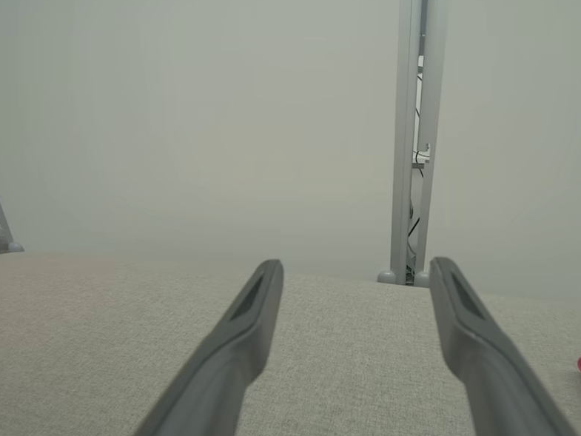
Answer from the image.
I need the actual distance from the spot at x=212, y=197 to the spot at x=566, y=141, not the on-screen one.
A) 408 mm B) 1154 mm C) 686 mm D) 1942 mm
C
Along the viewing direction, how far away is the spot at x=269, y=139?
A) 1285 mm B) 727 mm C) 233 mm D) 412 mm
B
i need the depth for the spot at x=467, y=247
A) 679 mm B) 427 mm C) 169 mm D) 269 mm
A
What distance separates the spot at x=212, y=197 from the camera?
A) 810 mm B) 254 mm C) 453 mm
A
